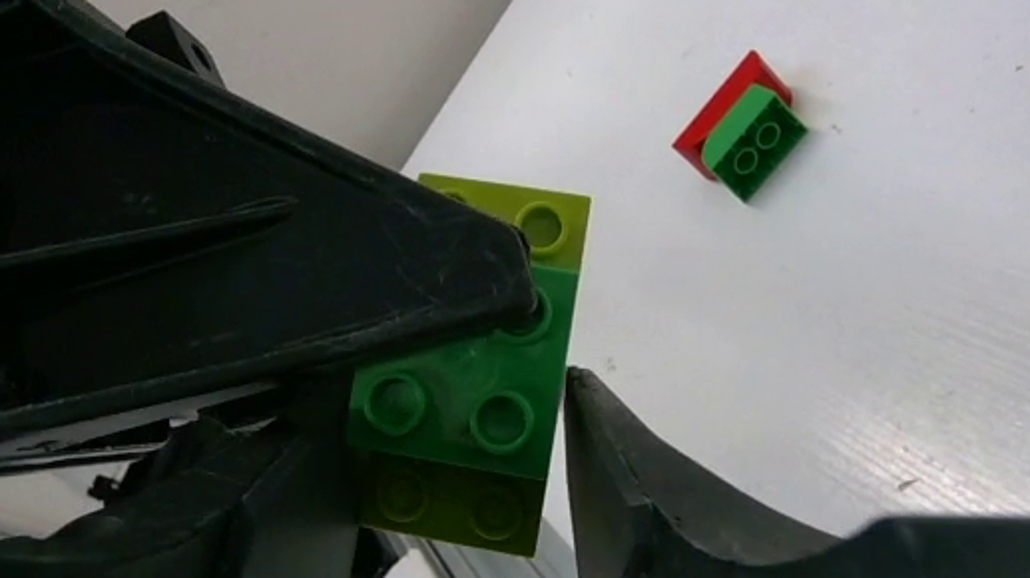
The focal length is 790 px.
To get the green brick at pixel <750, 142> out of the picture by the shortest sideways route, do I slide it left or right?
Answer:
Right.
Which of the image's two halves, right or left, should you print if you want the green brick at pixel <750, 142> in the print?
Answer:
Right.
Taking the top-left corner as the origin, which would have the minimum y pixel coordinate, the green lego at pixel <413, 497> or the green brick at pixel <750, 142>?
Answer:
The green brick.
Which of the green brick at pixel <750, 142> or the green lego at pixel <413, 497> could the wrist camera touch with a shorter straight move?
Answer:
The green lego.
